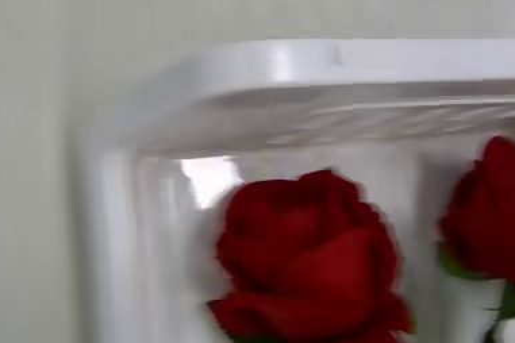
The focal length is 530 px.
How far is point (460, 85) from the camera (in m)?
0.18
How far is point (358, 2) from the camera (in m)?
0.30
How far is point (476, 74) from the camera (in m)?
0.17
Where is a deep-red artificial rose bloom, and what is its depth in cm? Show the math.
Pixel: (315, 266)
Edge pixels: (233, 289), (398, 260)
Apparent span = sqrt((398 - 233)**2 + (289 - 260)**2) = 168 px
True span ~ 6.9 cm
Depth = focal length * true span / apparent span = 530 * 6.9 / 168 = 21.8 cm
